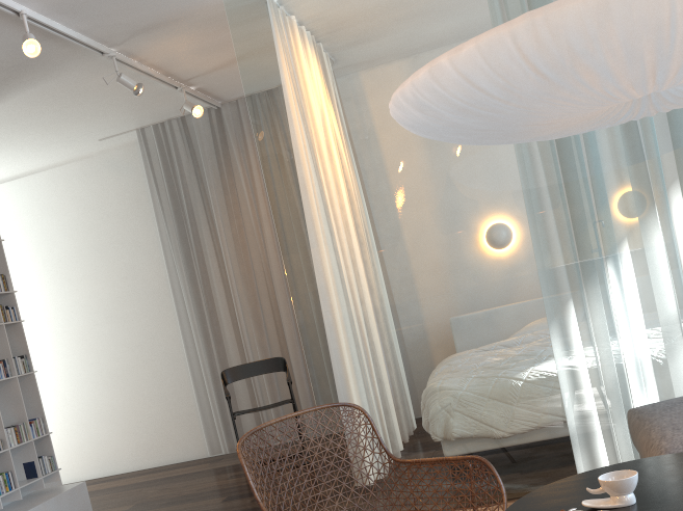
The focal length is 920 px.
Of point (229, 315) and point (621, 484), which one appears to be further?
point (229, 315)

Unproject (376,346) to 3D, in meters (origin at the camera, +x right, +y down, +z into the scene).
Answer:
(0.16, 0.41, 4.14)

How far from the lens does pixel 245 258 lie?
24.0 ft

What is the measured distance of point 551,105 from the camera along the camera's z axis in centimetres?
251

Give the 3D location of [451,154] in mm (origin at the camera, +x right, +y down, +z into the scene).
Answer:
(470, -429, 4080)

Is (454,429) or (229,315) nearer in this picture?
(454,429)

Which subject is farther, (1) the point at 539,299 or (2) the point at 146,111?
(2) the point at 146,111

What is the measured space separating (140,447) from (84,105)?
121 inches

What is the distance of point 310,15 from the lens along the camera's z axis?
4201mm

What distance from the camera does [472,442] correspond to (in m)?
4.06

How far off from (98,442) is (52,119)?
2960 mm

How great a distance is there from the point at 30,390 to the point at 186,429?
7.84 ft

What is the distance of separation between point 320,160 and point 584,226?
3.85 ft

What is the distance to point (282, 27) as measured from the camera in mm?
4222

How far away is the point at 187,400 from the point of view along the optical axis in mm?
7798

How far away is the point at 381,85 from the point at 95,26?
1765 mm

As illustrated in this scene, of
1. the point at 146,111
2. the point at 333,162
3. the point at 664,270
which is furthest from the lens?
the point at 146,111

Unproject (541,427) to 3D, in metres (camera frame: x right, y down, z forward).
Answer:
(0.87, 0.75, 4.00)

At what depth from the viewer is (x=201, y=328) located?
24.2 feet

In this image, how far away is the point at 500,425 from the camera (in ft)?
13.2

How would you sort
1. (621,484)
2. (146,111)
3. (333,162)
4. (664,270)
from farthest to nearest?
(146,111)
(333,162)
(664,270)
(621,484)

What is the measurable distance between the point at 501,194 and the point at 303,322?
1.04m

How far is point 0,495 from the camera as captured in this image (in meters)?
4.92
